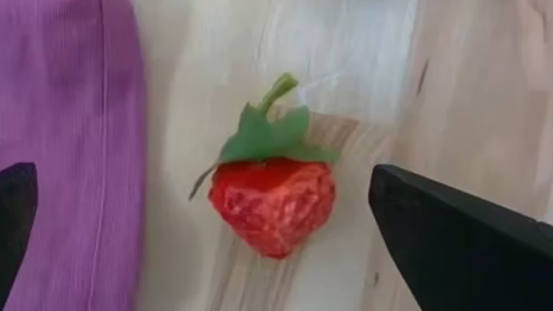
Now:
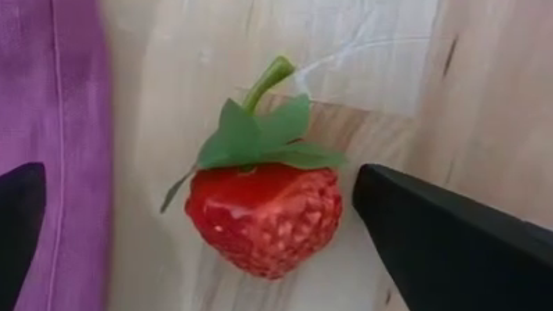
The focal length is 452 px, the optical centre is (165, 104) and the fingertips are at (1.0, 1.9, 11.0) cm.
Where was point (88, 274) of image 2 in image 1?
[125, 253]
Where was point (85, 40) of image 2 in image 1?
[127, 60]
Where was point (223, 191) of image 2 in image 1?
[241, 179]
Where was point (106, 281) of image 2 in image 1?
[139, 259]
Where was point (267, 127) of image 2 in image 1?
[276, 128]
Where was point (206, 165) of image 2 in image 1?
[226, 160]
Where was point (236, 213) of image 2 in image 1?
[251, 196]
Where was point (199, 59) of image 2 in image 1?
[218, 80]
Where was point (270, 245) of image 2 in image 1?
[278, 220]
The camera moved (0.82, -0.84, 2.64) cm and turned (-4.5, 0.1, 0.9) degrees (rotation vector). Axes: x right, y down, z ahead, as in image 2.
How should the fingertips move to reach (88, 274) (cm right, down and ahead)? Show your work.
Match in image 1: (125, 253)
Lens distortion: small
Without the rotation = (125, 253) rotated by (4.5, -0.1, -0.9) degrees = (127, 215)
Shift in y = 215 − 274 = -59 px
Pixels from centre = 215 − 104 = 111 px
Depth = (focal length × move down − pixels from centre × move ahead) / shift = (452 × (-0.84) − 111 × 2.64) / (-59) = (-379.68 − 293.04) / (-59) = -672.72 / (-59) = 11.4 cm
Right of the camera = (x − centre x) × depth / focal length = (88 − 165) × 11.4 / 452 = -1.9 cm
Down from the camera = (y − centre y) × depth / focal length = (274 − 104) × 11.4 / 452 = 4.3 cm
From the fingertips = (right, down, depth) − fingertips = (-1.9, 4.3, 11.4) − (1.0, 1.9, 11.0) = (-2.9, 2.4, 0.4) cm
Between the fingers? no
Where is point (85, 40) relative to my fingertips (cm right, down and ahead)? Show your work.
Match in image 1: (127, 60)
Lens distortion: small
Without the rotation = (127, 60) rotated by (4.5, -0.1, -0.9) degrees = (125, 24)
Shift in x = 125 − 85 = 40 px
Pixels from centre = 125 − 165 = -40 px
Depth = (focal length × move right − pixels from centre × move ahead) / shift = (452 × 0.82 − (-40) × 2.64) / 40 = (370.64 − (-105.6)) / 40 = 476.24 / 40 = 11.9 cm
Right of the camera = (x − centre x) × depth / focal length = (85 − 165) × 11.9 / 452 = -2.1 cm
Down from the camera = (y − centre y) × depth / focal length = (40 − 104) × 11.9 / 452 = -1.7 cm
From the fingertips = (right, down, depth) − fingertips = (-2.1, -1.7, 11.9) − (1.0, 1.9, 11.0) = (-3.1, -3.6, 0.9) cm
Between the fingers? no
